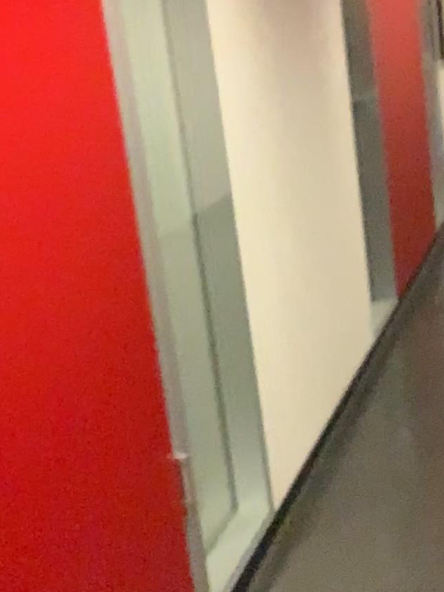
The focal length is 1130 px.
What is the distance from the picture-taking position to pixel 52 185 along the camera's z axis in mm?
1836

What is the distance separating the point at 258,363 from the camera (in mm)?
2779

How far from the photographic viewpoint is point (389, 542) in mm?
2778

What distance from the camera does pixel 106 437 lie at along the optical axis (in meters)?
1.99

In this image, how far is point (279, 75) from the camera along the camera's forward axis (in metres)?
3.05

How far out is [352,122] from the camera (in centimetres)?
384

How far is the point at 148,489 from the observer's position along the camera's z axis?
2146 millimetres

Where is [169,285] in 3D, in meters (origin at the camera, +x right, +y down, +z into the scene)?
(-0.12, -0.03, 2.58)

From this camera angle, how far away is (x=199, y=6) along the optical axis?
2.51 metres

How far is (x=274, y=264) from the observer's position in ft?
9.69

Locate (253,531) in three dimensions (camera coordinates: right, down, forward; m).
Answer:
(0.08, 0.56, 2.74)
